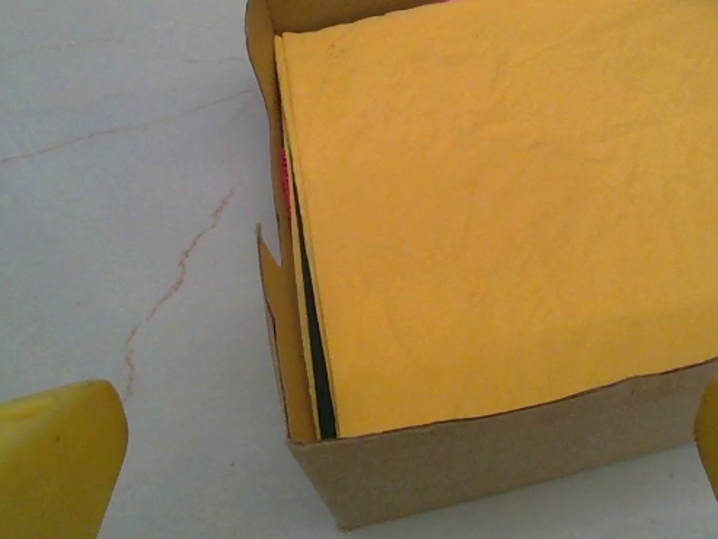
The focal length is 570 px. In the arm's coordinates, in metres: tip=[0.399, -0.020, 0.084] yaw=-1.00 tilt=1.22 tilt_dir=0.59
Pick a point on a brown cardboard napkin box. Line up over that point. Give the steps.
Brown cardboard napkin box: pixel (415, 469)
Where the gripper would land: (415, 453)
Gap right in the image: about -0.001 m
Gap up in the image: about 0.001 m
Image right, in the arm's axes = (cos(yaw), sin(yaw)) = (cos(-1.00), sin(-1.00)) = (0.540, -0.841)
Image up, in the arm's axes = (-sin(yaw), cos(yaw)) = (0.841, 0.540)
Move = gap right * image right + gap up * image up = -0.001 * (0.540, -0.841) + 0.001 * (0.841, 0.540) = (0.000, 0.001) m
Target = tip + move = (0.399, -0.020) + (0.000, 0.001) = (0.399, -0.019) m
Length of the move = sqrt(0.000^2 + 0.001^2) = 0.001 m
Lined up to begin with (within 0.02 m)? 0.001 < 0.02, so yes
